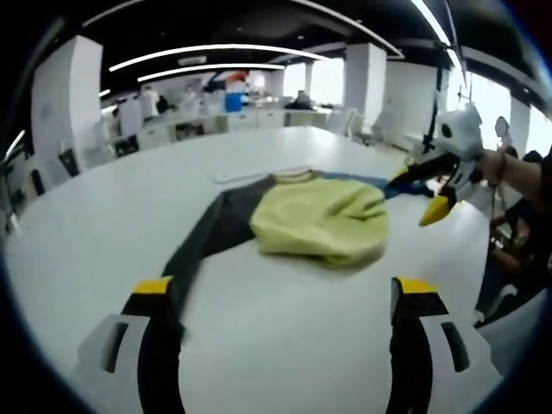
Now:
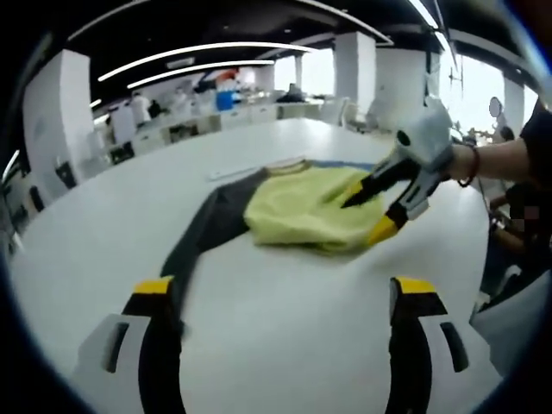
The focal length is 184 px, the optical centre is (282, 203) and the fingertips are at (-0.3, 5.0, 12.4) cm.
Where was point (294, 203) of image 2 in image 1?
[300, 213]
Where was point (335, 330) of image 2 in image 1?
[337, 340]
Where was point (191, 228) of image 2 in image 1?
[195, 231]
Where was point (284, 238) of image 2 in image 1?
[289, 248]
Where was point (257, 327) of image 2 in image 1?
[259, 334]
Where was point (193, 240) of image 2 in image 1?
[198, 243]
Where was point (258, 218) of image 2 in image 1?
[264, 226]
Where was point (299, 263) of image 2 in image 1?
[304, 274]
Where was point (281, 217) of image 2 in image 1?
[288, 227]
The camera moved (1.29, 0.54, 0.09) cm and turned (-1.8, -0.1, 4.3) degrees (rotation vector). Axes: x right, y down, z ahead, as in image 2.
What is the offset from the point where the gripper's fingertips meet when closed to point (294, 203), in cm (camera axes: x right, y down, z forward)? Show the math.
Same point in image 1: (300, 213)
Lens distortion: small
Without the rotation = (300, 213) rotated by (1.8, 0.1, -4.3) degrees = (301, 206)
Shift in x = 301 - 294 = 7 px, too small to triangulate
Estimated depth ≈ 33.9 cm
Right of the camera = (x - centre x) · depth / focal length = (294 - 282) · 33.9 / 184 = 2.2 cm
Down from the camera = (y - centre y) · depth / focal length = (203 - 203) · 33.9 / 184 = 0.0 cm
From the fingertips = (right, down, depth) - fingertips = (2.2, 0.0, 33.9) - (-0.3, 5.0, 12.4) = (2.5, -5.0, 21.5) cm
Between the fingers? no
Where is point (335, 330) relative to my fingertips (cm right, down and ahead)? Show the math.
Same point in image 1: (337, 340)
Lens distortion: too large to triangulate
Estimated depth ≈ 15.4 cm
Right of the camera ≈ 5.6 cm
Down from the camera ≈ 13.5 cm
From the fingertips = (right, down, depth) - fingertips = (5.6, 13.5, 15.4) - (-0.3, 5.0, 12.4) = (5.9, 8.5, 3.0) cm
Between the fingers? no
